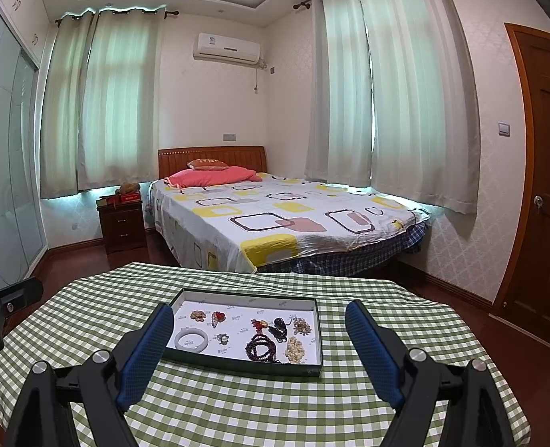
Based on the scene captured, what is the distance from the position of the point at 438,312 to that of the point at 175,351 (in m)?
0.627

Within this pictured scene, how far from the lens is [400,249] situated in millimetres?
1374

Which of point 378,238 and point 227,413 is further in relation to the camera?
point 378,238

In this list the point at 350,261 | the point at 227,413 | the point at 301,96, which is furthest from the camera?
the point at 301,96

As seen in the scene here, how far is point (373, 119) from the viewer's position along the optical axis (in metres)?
1.761

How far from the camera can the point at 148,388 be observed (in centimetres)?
29.6

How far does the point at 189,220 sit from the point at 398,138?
4.997 feet

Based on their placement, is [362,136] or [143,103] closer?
[362,136]

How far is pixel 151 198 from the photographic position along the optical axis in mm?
2181

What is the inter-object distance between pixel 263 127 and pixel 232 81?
741 millimetres

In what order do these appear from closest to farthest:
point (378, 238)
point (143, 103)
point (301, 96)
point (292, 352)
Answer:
point (292, 352) < point (378, 238) < point (143, 103) < point (301, 96)

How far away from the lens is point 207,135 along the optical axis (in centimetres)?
267.6

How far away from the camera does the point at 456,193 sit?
125.4 cm

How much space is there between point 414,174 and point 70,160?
115.95 inches

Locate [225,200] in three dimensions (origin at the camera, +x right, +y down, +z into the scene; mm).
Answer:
(-298, -141, 1472)

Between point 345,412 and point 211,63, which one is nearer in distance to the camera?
point 345,412

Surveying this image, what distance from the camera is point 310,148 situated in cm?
235.3

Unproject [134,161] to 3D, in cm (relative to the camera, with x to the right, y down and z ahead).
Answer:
(-143.1, -66.3, 217.1)

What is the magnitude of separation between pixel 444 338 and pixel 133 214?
2.382 metres

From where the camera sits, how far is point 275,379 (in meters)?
0.350

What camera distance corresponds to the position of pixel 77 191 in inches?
71.79

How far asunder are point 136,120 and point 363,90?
2170mm

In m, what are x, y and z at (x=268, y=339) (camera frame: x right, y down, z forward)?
(-0.010, 0.226, 0.442)
